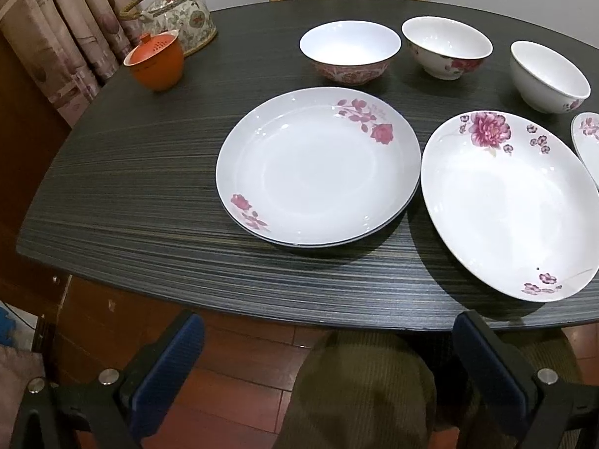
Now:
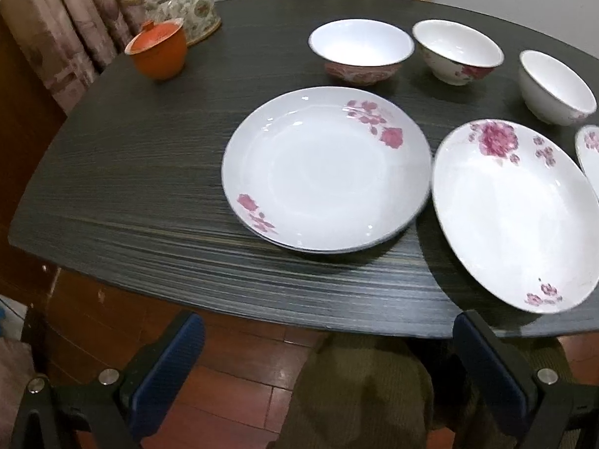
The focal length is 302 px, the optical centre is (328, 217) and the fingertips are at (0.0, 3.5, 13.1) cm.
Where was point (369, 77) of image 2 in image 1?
[359, 76]
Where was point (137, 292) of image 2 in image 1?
[139, 293]
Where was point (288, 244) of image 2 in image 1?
[280, 240]
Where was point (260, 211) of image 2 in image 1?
[253, 210]
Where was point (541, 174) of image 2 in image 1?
[536, 163]
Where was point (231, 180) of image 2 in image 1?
[225, 182]
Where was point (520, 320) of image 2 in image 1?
[520, 310]
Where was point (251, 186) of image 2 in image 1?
[244, 187]
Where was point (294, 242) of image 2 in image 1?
[285, 238]
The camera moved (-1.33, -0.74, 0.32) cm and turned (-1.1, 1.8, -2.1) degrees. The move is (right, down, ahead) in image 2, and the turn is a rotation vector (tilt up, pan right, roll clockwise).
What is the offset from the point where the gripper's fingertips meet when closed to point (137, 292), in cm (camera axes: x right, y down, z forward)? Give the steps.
In image 1: (139, 293)
Lens distortion: too large to triangulate
Depth ≈ 20.8 cm
Right of the camera ≈ -15.8 cm
Down from the camera ≈ 6.2 cm
Offset = (right, down, depth) − fingertips = (-15.8, 6.2, 20.8) − (0.0, 3.5, 13.1) = (-15.8, 2.7, 7.7) cm
Between the fingers? no
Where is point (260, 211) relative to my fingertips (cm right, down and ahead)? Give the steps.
In image 1: (253, 210)
Lens distortion: small
Without the rotation = (253, 210) rotated by (1.1, -1.8, 2.1) degrees = (243, 201)
Parallax in x = 243 − 260 = -17 px
Pixels from centre = 243 − 328 = -85 px
Depth = (focal length × move right − pixels from centre × move ahead) / parallax = (302 × (-1.33) − (-85) × 0.32) / (-17) = (-401.66 − (-27.2)) / (-17) = -374.46 / (-17) = 22.0 cm
Right of the camera = (x − centre x) × depth / focal length = (260 − 328) × 22.0 / 302 = -5.0 cm
Down from the camera = (y − centre y) × depth / focal length = (211 − 217) × 22.0 / 302 = -0.4 cm
Offset = (right, down, depth) − fingertips = (-5.0, -0.4, 22.0) − (0.0, 3.5, 13.1) = (-5.0, -3.9, 8.9) cm
Between the fingers? no
